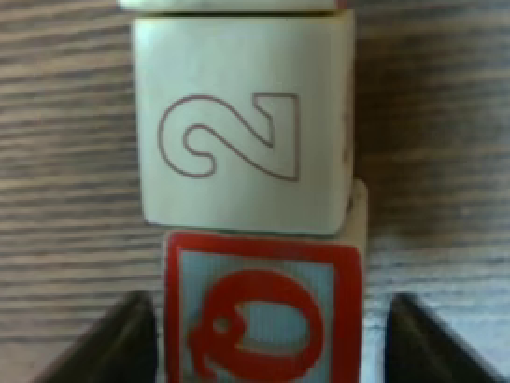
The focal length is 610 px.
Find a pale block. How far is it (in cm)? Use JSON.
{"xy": [262, 292], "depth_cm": 8.8}
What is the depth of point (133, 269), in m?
0.125
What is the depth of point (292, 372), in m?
0.089
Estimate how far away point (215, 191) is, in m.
0.086
